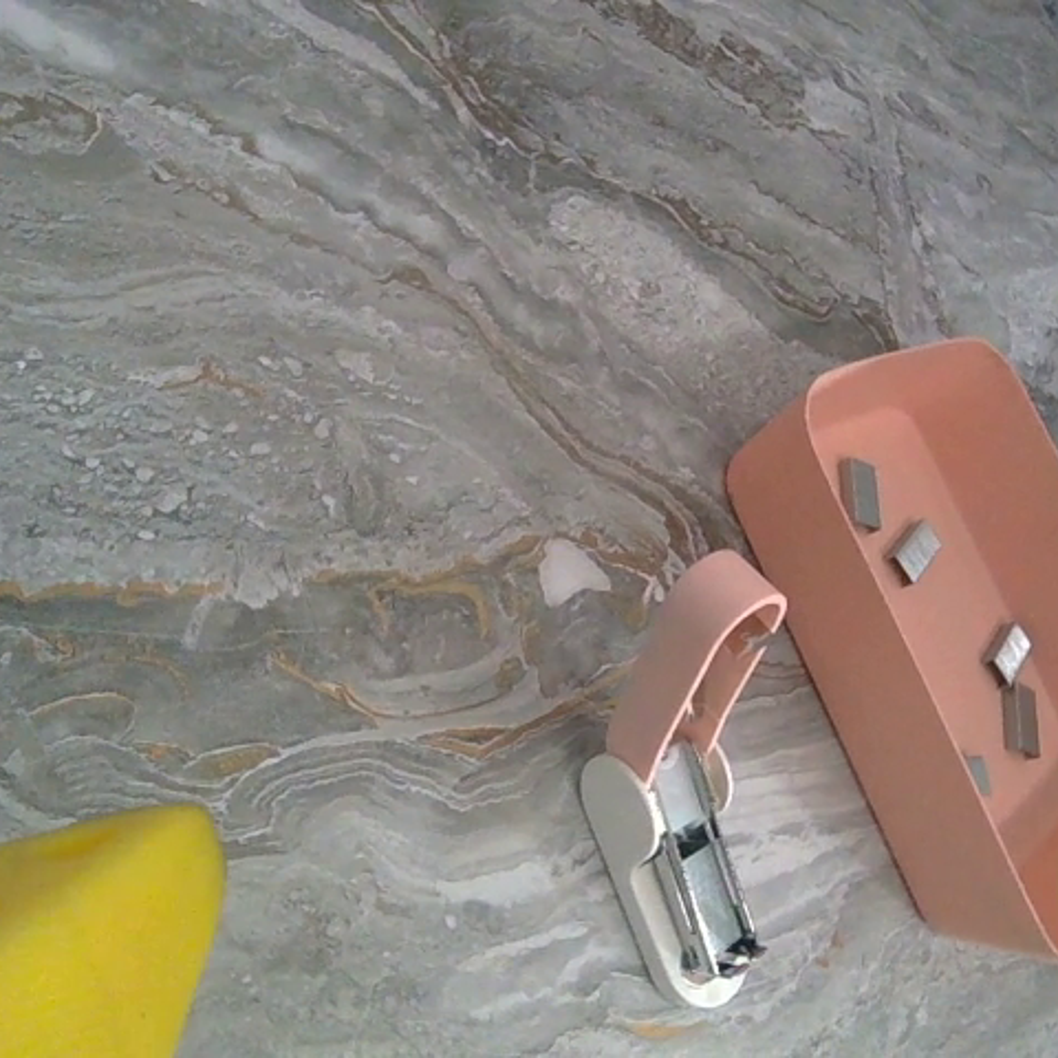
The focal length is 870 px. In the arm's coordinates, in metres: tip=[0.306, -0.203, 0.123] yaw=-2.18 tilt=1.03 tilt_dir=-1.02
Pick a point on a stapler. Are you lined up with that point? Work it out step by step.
Stapler: pixel (655, 792)
Where the gripper would land if lowered vertically: (347, 900)
Offset right in the image ≈ 0.060 m
Offset up in the image ≈ 0.025 m
Image right, in the arm's axes = (cos(yaw), sin(yaw)) = (cos(-2.18), sin(-2.18)) = (-0.572, -0.820)
Image up, in the arm's axes = (-sin(yaw), cos(yaw)) = (0.820, -0.572)
Move = offset right · image right + offset up · image up = 0.060 · (-0.572, -0.820) + 0.025 · (0.820, -0.572) = (-0.014, -0.064) m
Target = tip + move = (0.306, -0.203) + (-0.014, -0.064) = (0.292, -0.267) m
Distance to move = √((-0.014)² + (-0.064)²) = 0.066 m
Lined up (within 0.02 m)? 0.066 ≥ 0.02, so no
